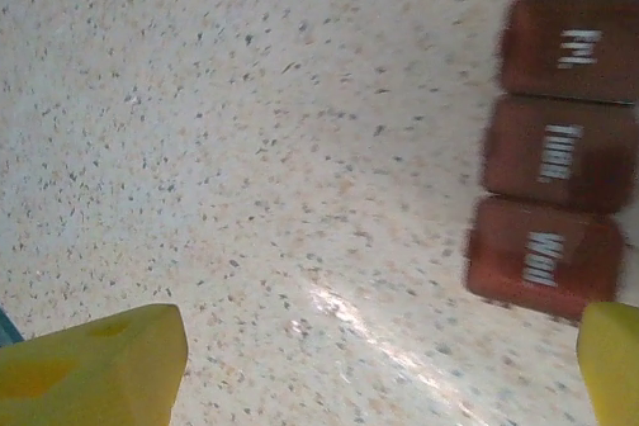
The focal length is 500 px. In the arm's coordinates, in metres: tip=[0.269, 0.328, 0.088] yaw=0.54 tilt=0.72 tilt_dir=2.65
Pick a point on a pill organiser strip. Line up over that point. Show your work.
Pill organiser strip: at (562, 127)
Where the gripper would land: (457, 290)
Gap right in the image ≈ 0.031 m
Gap up in the image ≈ 0.044 m
Image right, in the arm's axes = (cos(yaw), sin(yaw)) = (cos(0.54), sin(0.54)) = (0.858, 0.514)
Image up, in the arm's axes = (-sin(yaw), cos(yaw)) = (-0.514, 0.858)
Move = gap right × image right + gap up × image up = 0.031 × (0.858, 0.514) + 0.044 × (-0.514, 0.858) = (0.004, 0.054) m
Target = tip + move = (0.269, 0.328) + (0.004, 0.054) = (0.273, 0.382) m
Distance to move = √(0.004² + 0.054²) = 0.054 m
Lined up before moving (within 0.02 m)? 0.054 ≥ 0.02, so no
